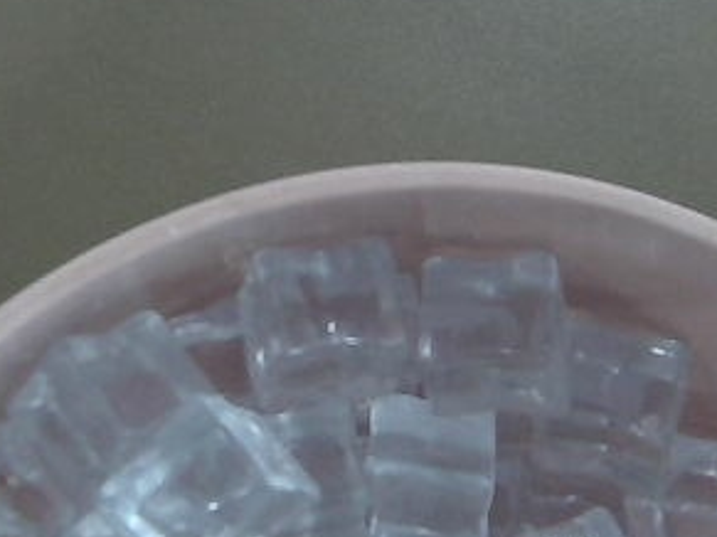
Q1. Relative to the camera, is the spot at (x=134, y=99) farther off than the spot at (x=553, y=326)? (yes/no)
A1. Yes

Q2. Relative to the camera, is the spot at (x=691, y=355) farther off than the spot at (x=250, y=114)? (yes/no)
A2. No

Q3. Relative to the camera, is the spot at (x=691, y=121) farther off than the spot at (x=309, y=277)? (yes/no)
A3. Yes

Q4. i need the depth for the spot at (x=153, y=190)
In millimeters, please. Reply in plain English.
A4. 252 millimetres, roughly.

